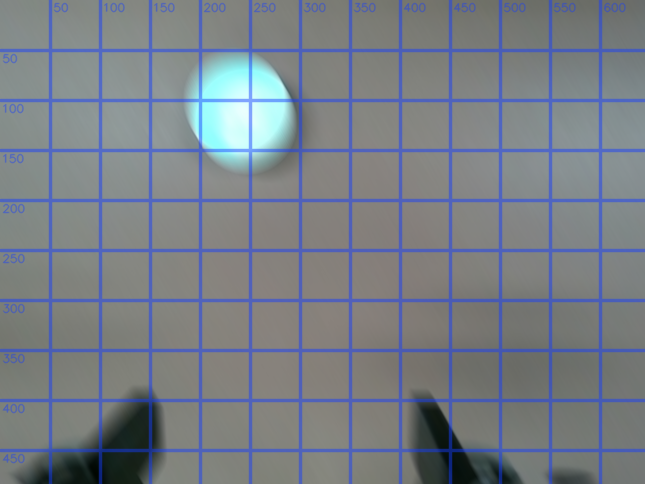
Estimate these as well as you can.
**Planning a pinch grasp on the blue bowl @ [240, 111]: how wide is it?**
The blue bowl @ [240, 111] is roughly 12.2 cm across.

